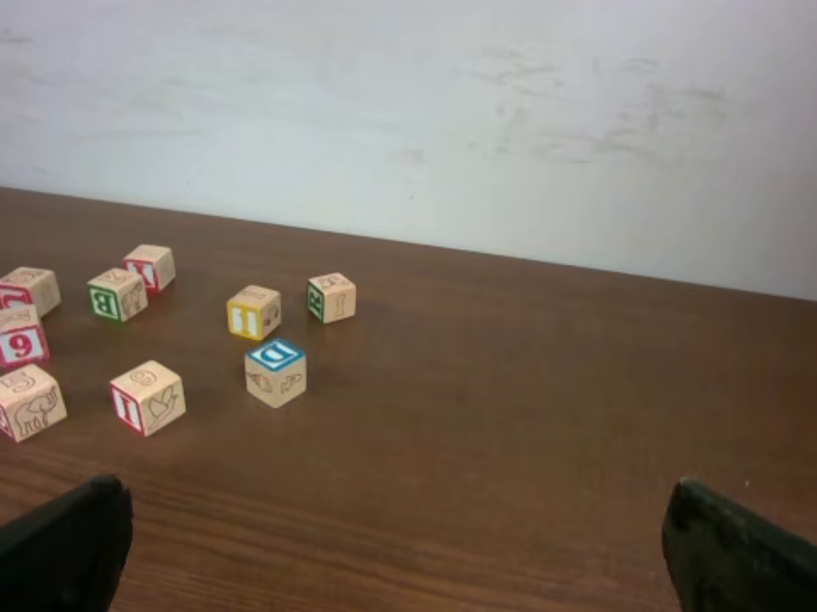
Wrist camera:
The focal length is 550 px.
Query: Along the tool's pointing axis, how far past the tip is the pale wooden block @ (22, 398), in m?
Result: 0.192 metres
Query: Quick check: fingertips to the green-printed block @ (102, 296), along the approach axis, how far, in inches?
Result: 12.9 inches
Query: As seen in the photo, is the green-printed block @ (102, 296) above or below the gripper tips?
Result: above
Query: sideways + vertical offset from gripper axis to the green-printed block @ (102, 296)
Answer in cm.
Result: 23.5 centimetres left; 10.5 centimetres down
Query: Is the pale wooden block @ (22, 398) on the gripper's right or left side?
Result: left
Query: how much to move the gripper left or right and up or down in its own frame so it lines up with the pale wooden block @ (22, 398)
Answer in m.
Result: 0.217 metres left; 0.110 metres down
